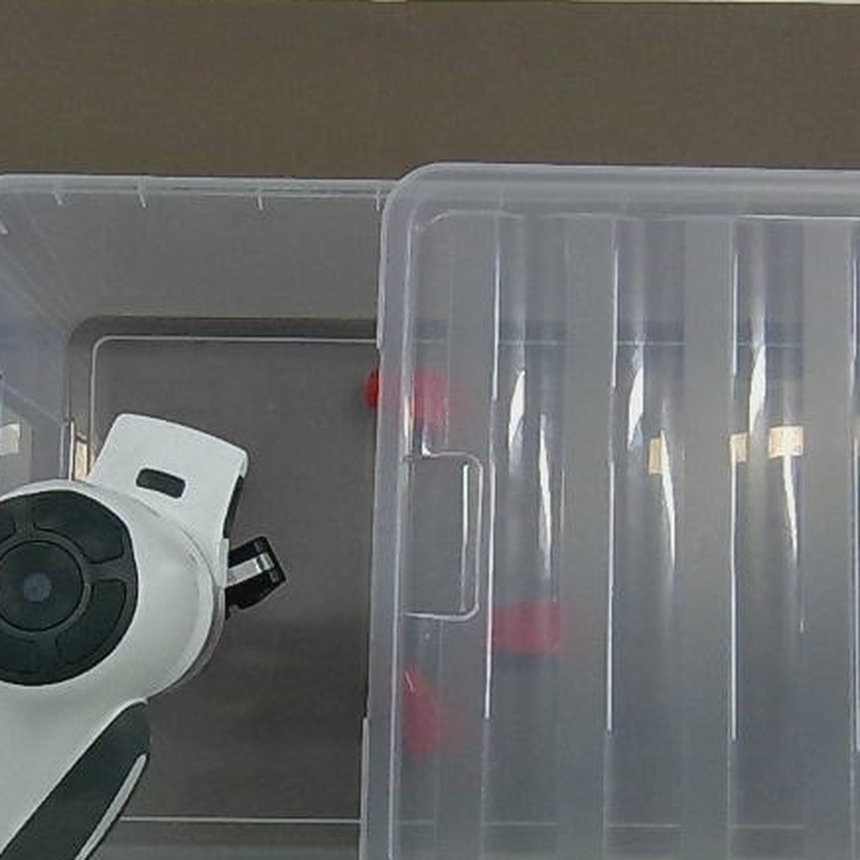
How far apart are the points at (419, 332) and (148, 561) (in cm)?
26.2
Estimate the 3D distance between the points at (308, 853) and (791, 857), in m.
0.305
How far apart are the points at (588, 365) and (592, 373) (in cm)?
0.5
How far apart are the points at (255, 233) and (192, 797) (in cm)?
36.6
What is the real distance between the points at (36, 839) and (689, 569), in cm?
35.4
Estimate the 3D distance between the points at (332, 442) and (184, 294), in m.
0.138
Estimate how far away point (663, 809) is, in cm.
65.7
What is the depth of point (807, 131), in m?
0.889
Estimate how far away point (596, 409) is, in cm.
69.0
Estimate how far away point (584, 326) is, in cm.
69.8
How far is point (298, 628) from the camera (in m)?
0.839
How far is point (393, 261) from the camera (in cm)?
69.7
